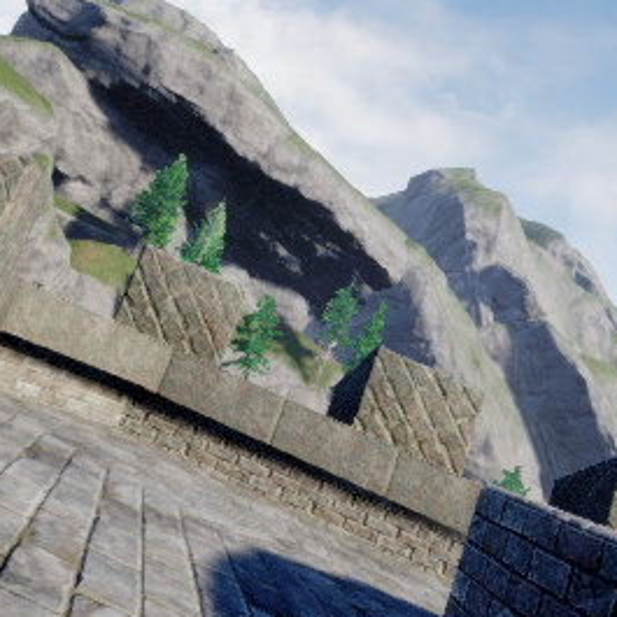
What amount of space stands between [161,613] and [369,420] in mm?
6161

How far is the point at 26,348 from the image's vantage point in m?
7.19

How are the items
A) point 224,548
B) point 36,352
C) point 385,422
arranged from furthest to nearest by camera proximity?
point 385,422, point 36,352, point 224,548

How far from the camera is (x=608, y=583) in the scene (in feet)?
9.76

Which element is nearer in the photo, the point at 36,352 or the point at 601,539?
the point at 601,539

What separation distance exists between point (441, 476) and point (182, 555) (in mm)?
5133

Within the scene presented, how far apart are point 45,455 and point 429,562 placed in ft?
16.8

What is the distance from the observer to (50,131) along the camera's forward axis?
4809 centimetres

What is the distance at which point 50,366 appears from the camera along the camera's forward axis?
295 inches

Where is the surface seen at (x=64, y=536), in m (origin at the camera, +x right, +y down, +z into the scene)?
(-1.19, 1.05, 3.69)

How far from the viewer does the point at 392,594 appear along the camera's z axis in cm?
663

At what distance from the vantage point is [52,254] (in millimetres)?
55708

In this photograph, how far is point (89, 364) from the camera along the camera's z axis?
763 centimetres

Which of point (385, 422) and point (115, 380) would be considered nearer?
point (115, 380)

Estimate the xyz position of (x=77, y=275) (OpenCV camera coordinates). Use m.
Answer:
(-20.92, -2.96, 65.42)

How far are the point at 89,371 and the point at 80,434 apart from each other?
1316 millimetres

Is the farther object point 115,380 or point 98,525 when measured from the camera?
point 115,380

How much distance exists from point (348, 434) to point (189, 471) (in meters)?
1.90

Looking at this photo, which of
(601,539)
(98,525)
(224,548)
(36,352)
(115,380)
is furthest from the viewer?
(115,380)

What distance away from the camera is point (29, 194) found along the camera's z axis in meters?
6.58

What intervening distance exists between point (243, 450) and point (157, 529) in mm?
4112

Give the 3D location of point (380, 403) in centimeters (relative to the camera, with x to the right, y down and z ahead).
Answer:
(72, 99, 940)

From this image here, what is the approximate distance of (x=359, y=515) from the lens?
9.02 meters
